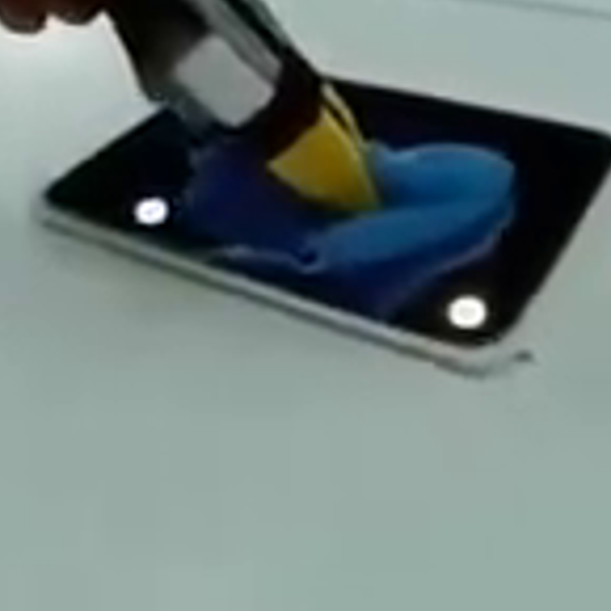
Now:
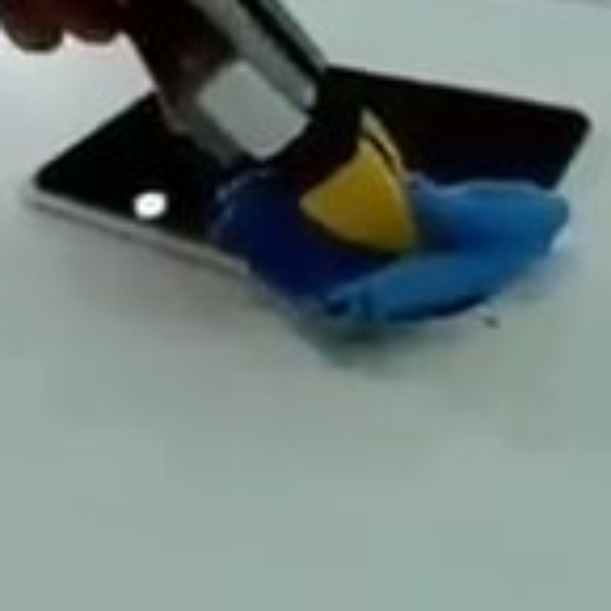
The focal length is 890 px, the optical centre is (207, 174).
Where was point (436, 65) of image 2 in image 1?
[455, 82]
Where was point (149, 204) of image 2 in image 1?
[151, 211]
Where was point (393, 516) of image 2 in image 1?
[412, 546]
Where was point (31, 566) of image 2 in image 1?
[37, 594]
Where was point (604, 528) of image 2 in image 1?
out of view
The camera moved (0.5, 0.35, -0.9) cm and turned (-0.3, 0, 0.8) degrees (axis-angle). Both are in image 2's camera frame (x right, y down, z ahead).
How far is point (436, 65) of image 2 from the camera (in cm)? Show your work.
Same point in image 1: (455, 82)
Lens distortion: too large to triangulate
Depth ≈ 46.1 cm
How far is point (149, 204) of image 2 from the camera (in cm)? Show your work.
Same point in image 1: (151, 211)
Lens distortion: small
Without the rotation = (151, 211) rotated by (0.3, 0, -0.8) degrees = (152, 207)
Parallax in x = 152 - 149 = 3 px, too small to triangulate
Depth ≈ 39.0 cm
